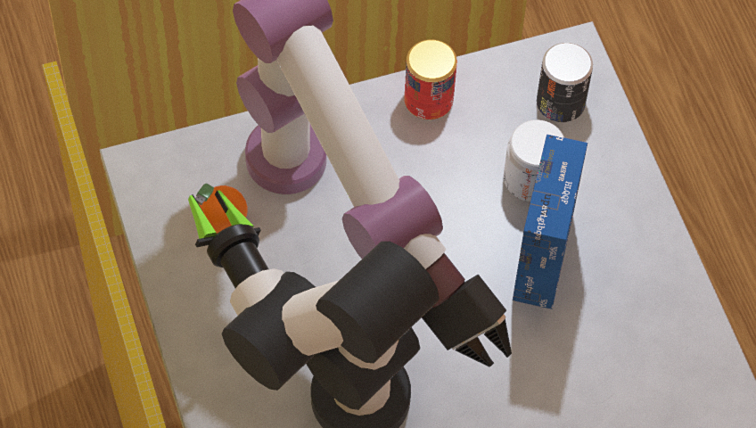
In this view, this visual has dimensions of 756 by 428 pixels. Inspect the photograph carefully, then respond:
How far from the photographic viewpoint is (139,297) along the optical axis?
12.374 ft

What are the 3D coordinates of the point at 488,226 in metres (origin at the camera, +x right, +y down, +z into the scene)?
(0.159, 0.017, 3.046)

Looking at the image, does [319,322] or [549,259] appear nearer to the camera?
[319,322]

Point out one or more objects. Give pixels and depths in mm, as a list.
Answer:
- can (430,79): 3040 mm

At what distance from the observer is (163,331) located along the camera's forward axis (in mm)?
2950

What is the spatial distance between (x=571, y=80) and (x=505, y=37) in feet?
2.14

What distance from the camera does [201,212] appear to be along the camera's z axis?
2777mm

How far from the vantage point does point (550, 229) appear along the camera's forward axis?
9.227 feet

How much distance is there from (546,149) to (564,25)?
1.25 metres

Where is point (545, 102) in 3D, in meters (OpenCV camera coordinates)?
(0.247, -0.165, 3.107)

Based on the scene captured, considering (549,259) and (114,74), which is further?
(114,74)

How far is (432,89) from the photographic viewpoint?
120.42 inches

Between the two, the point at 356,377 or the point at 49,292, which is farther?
the point at 49,292

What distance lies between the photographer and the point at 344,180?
2.74 m

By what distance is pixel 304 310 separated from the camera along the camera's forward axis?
8.641 ft

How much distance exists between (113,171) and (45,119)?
91.6 cm

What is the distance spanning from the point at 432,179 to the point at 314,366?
1.419ft

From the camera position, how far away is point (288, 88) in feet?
9.39
